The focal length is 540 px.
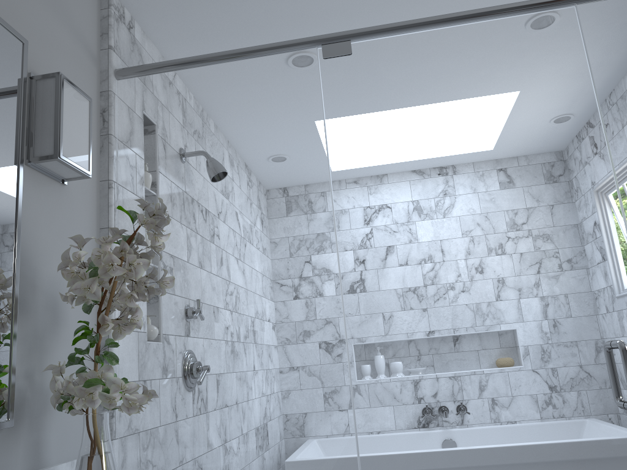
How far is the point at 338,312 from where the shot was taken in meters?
6.06

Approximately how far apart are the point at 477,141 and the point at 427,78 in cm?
110

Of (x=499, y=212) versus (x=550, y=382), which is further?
(x=499, y=212)

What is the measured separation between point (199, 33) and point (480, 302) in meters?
4.41

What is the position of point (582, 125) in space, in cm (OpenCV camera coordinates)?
(306, -124, 617)

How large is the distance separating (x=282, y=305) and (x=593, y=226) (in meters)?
3.49

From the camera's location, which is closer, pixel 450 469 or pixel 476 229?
pixel 450 469

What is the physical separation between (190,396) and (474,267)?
10.8 ft

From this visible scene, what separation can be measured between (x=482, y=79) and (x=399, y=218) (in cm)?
180

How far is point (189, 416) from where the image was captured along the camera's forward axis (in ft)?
14.5

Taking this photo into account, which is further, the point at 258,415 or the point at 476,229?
the point at 476,229

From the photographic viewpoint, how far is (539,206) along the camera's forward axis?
6.18 meters

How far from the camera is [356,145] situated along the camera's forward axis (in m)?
6.93

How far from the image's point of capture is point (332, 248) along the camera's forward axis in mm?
6510

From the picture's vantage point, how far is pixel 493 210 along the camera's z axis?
6.26m

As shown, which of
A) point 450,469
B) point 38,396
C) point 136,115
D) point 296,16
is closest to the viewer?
point 38,396

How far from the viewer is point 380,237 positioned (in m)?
6.42

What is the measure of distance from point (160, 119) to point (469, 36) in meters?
3.46

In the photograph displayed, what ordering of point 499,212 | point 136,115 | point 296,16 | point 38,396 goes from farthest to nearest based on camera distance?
point 499,212
point 136,115
point 296,16
point 38,396

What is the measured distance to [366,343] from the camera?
228 inches

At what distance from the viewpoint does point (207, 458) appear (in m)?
4.34

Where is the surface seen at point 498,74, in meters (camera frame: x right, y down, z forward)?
(2.00, -1.74, 5.87)

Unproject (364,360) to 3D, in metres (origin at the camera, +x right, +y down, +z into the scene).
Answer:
(0.54, 1.33, 5.78)
